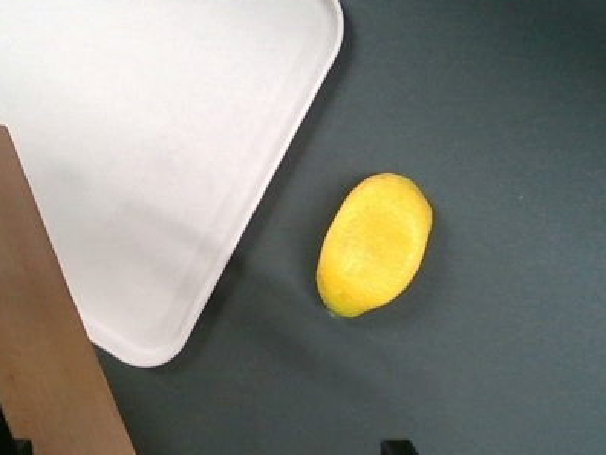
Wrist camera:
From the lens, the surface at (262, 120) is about 36.7cm away.
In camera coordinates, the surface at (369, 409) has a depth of 37.3cm.
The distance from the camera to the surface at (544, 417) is 35.9cm.
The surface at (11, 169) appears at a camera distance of 21.1cm.
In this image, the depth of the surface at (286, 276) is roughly 37.4cm.
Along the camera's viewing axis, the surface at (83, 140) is 38.4cm out.
